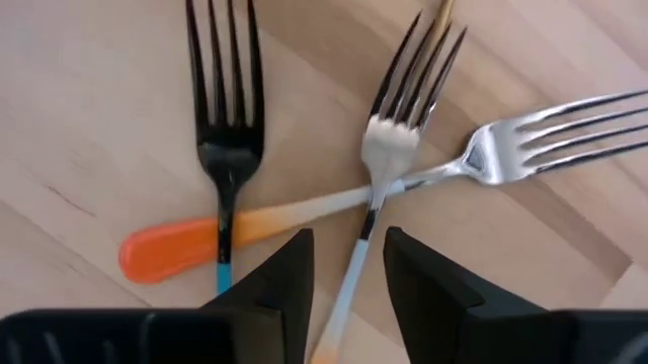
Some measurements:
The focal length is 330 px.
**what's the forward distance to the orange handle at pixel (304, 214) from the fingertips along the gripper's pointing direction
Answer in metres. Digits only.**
0.020

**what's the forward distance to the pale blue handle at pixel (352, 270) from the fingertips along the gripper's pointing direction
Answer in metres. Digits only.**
0.016

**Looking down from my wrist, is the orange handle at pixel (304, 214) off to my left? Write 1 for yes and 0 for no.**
1

